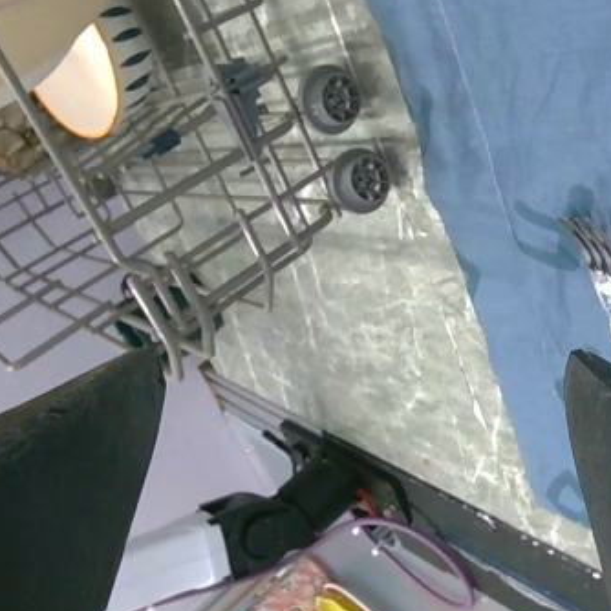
Camera-to-fork range?
(A) 80.1 inches
(B) 12.4 inches
(C) 43.0 inches
(D) 23.1 inches

(B)

how much do we shift the wrist sideways to center the fingers on the fork
(A) right by 4.0 inches
(B) left by 4.0 inches

(A)

